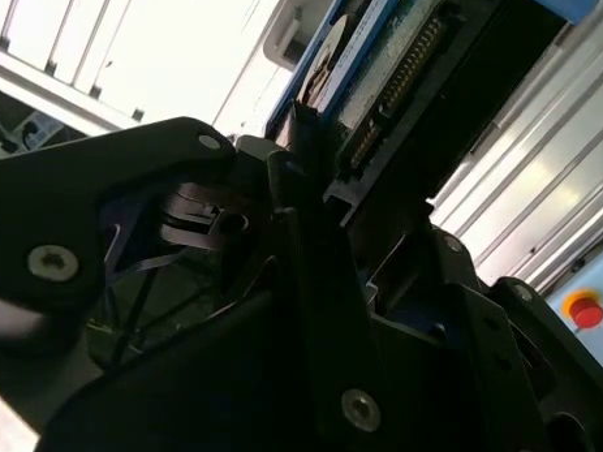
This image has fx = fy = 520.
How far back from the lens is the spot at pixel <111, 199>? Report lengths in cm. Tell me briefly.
8.6 cm from the camera.
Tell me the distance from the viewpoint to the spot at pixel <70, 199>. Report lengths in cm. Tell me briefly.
About 8.0 cm.
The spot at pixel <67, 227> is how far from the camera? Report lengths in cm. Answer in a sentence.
It's about 7.6 cm away.
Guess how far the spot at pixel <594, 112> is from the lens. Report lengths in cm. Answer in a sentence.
The spot at pixel <594, 112> sits about 43.9 cm away.
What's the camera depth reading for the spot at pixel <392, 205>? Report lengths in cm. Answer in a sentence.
It's 12.4 cm away.
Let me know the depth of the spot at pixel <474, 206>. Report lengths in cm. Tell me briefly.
Maybe 49.7 cm.
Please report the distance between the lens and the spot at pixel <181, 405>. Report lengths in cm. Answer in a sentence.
It's about 6.5 cm away.
